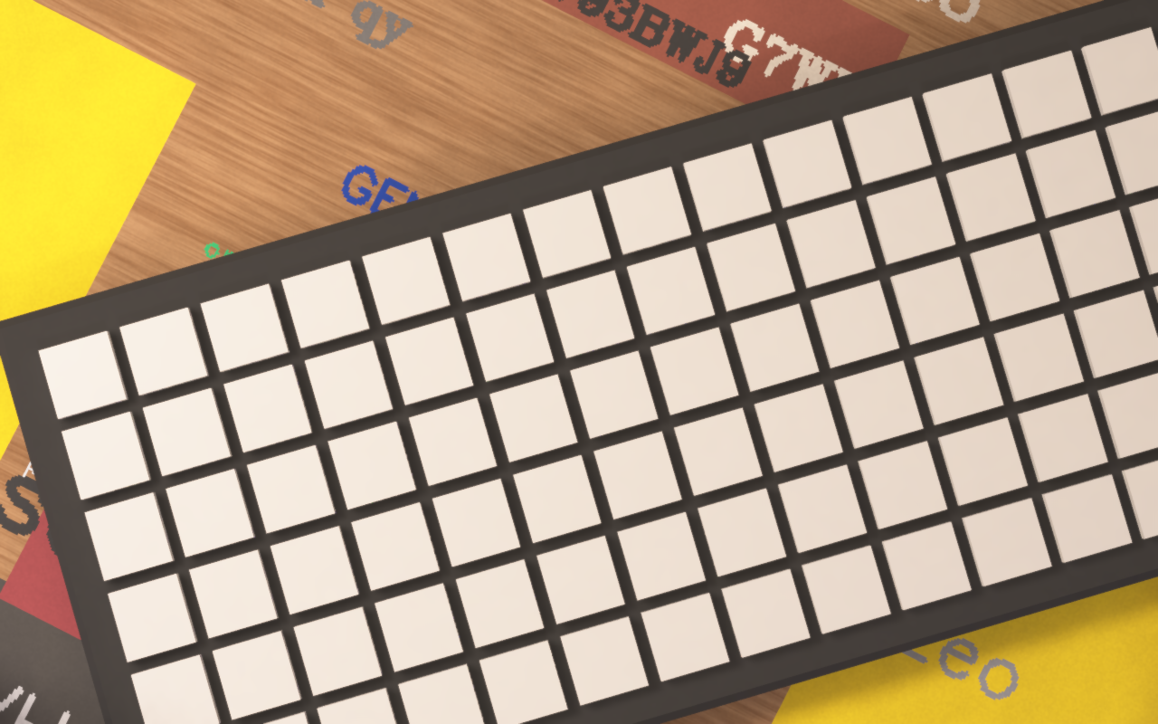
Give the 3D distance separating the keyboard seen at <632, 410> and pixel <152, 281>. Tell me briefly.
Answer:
About 4.5 in apart.
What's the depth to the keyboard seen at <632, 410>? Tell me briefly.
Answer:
About 24.4 in from the camera.
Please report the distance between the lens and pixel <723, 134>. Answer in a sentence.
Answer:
The camera is 24.6 in from pixel <723, 134>.
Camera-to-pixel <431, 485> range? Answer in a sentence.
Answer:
The depth is 24.4 in.
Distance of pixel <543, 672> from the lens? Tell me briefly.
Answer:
About 24.3 in.
